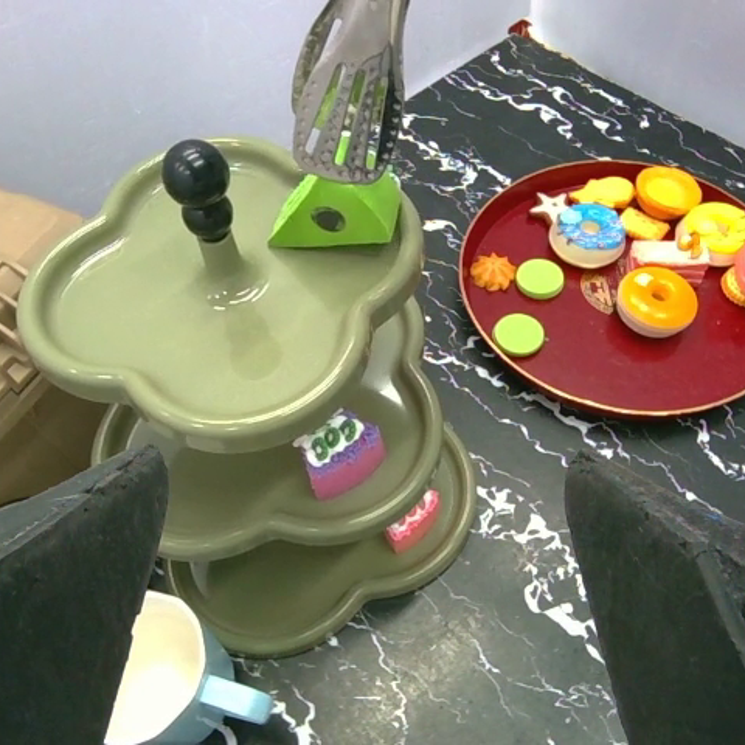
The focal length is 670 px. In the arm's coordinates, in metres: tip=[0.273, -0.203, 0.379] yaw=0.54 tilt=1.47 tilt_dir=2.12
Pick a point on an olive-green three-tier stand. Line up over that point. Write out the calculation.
Olive-green three-tier stand: pixel (228, 334)
Spot straight below the gripper: (396, 706)
Offset right in the image ≈ -0.074 m
Offset up in the image ≈ 0.132 m
Image right, in the arm's axes = (cos(yaw), sin(yaw)) = (cos(0.54), sin(0.54)) = (0.858, 0.514)
Image up, in the arm's axes = (-sin(yaw), cos(yaw)) = (-0.514, 0.858)
Move = offset right × image right + offset up × image up = -0.074 × (0.858, 0.514) + 0.132 × (-0.514, 0.858) = (-0.131, 0.075) m
Target = tip + move = (0.273, -0.203) + (-0.131, 0.075) = (0.142, -0.128) m
Distance to move = √((-0.131)² + 0.075²) = 0.151 m
Already lined up (within 0.02 m)? 0.151 ≥ 0.02, so no
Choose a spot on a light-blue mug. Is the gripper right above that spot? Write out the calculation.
Light-blue mug: pixel (179, 694)
Spot straight below the gripper: (396, 706)
Offset right in the image ≈ -0.117 m
Offset up in the image ≈ -0.008 m
Image right, in the arm's axes = (cos(yaw), sin(yaw)) = (cos(0.54), sin(0.54)) = (0.858, 0.514)
Image up, in the arm's axes = (-sin(yaw), cos(yaw)) = (-0.514, 0.858)
Move = offset right × image right + offset up × image up = -0.117 × (0.858, 0.514) + (-0.008) × (-0.514, 0.858) = (-0.096, -0.067) m
Target = tip + move = (0.273, -0.203) + (-0.096, -0.067) = (0.177, -0.270) m
Distance to move = √((-0.096)² + (-0.067)²) = 0.117 m
Lined up (within 0.02 m)? 0.117 ≥ 0.02, so no
